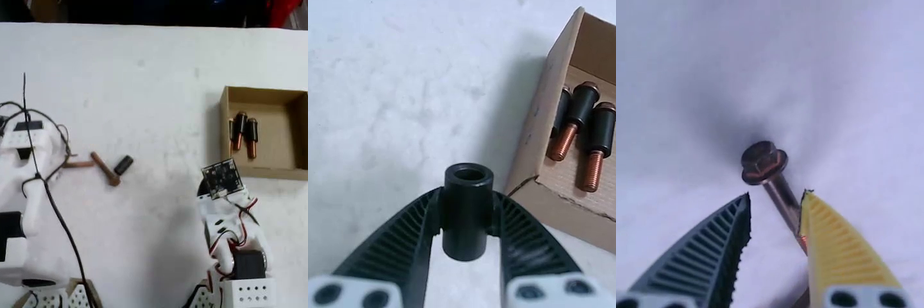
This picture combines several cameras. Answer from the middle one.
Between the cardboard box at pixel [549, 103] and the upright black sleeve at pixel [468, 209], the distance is 9.2 cm.
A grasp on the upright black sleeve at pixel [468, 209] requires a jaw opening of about 2.2 cm.
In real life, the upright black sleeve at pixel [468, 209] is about 4.2 cm long.
